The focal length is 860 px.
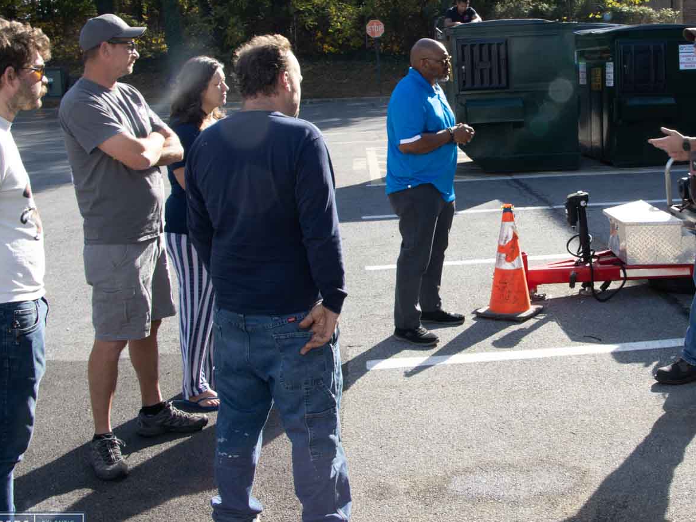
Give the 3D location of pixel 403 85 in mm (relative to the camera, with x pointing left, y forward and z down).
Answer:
(-361, 5618, -1146)

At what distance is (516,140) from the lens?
38.9 feet

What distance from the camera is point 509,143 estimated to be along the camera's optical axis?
11888 millimetres

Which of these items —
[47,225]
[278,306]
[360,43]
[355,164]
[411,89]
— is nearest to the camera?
[278,306]

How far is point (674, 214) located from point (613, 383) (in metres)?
2.12

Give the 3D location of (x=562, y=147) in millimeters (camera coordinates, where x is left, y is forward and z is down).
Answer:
(-2996, 11955, -1583)

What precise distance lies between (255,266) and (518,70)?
9.23 metres

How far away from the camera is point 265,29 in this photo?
114ft

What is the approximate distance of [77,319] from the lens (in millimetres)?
6665

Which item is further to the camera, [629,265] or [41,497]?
[629,265]

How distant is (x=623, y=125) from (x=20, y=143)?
527 inches

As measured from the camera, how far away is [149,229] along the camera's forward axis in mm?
4036

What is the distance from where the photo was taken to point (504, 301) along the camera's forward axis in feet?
20.2

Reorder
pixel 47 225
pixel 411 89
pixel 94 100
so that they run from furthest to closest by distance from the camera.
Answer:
pixel 47 225 > pixel 411 89 > pixel 94 100

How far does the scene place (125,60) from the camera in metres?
3.97

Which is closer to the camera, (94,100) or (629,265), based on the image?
(94,100)

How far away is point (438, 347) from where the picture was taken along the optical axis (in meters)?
5.66

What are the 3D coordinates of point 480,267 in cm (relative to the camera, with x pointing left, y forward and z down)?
(-117, 757, 6)

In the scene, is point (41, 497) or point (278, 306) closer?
point (278, 306)

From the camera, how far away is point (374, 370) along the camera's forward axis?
5293mm

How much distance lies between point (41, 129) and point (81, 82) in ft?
66.7

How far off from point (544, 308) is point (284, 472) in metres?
2.97

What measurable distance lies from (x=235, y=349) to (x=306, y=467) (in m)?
0.49
